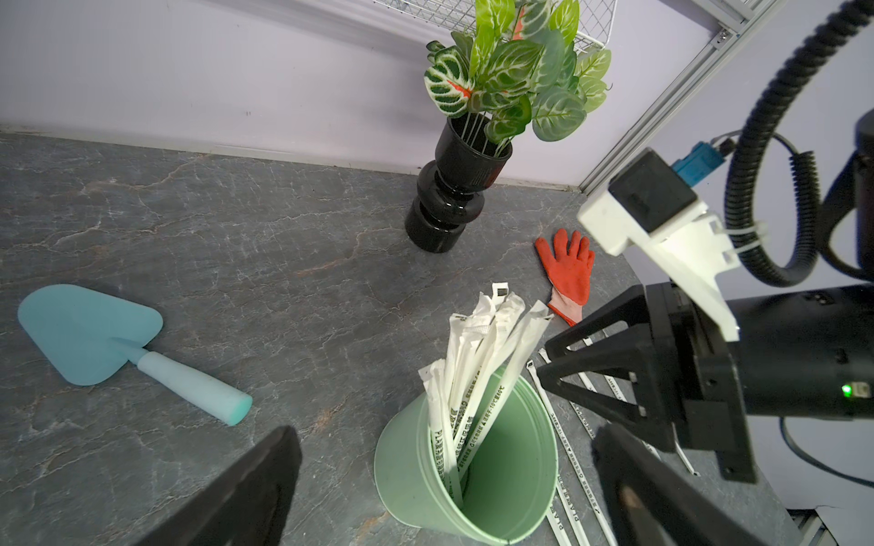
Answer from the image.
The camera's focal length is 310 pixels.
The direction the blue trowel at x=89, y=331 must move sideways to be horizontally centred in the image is right.
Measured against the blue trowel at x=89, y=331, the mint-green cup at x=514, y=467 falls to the right in the image.
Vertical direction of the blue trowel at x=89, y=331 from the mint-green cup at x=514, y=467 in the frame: up
